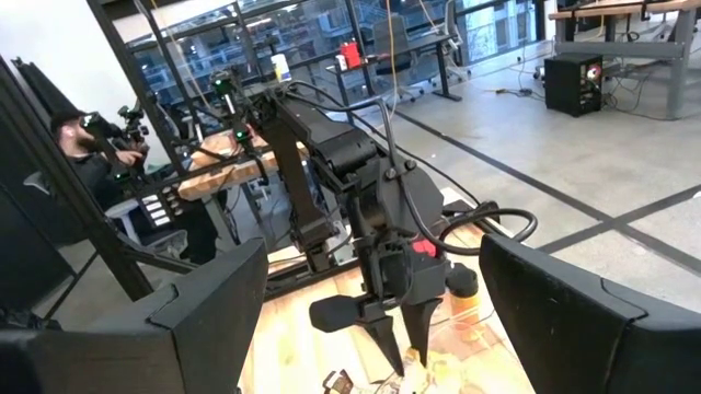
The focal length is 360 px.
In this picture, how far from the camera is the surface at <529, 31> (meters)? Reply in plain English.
The depth of the surface at <529, 31> is 4.87 m.
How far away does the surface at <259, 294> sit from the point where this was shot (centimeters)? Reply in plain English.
The surface at <259, 294> appears at a camera distance of 10 cm.
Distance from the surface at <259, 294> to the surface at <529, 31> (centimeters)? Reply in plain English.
A straight line from the surface at <529, 31> to the surface at <259, 294> would be 586 cm long.
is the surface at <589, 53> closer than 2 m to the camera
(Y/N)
N
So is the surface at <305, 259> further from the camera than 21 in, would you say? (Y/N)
Y
